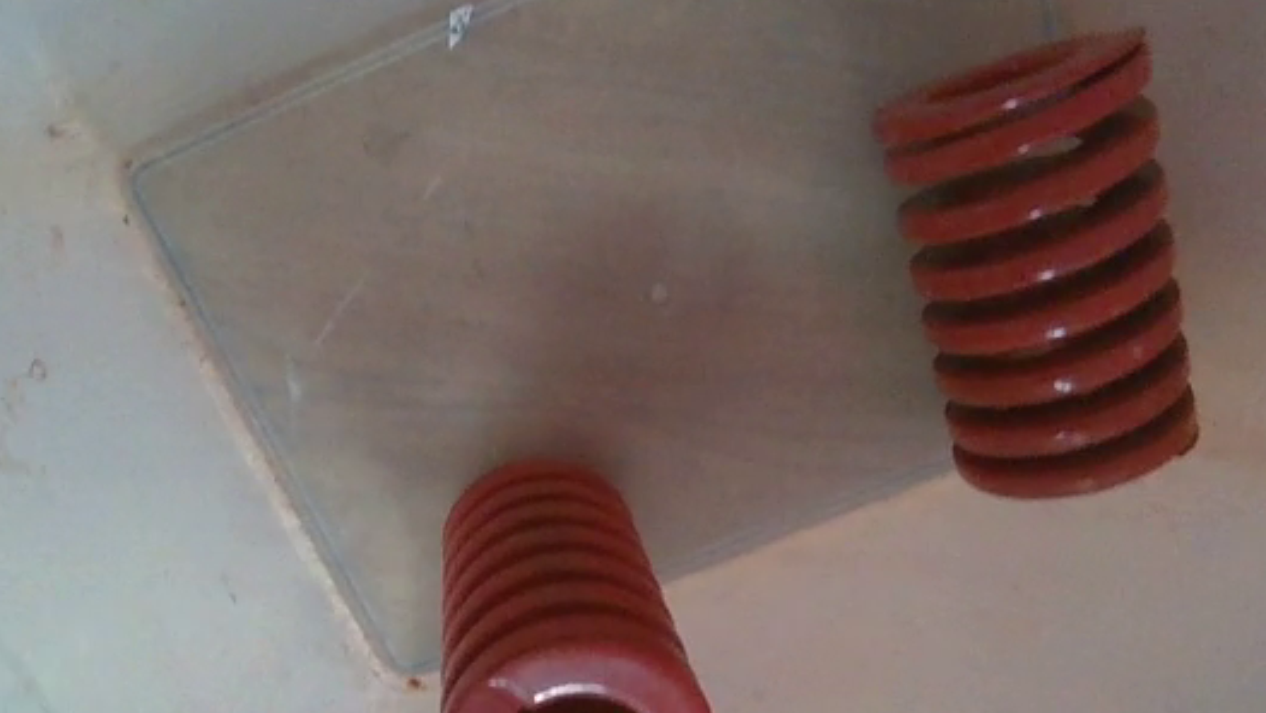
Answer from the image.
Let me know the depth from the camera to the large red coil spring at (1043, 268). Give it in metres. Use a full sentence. The z-distance from the camera to the large red coil spring at (1043, 268) is 0.107 m.
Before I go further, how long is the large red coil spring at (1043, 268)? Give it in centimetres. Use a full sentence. The physical length of the large red coil spring at (1043, 268) comes to roughly 5.5 cm.
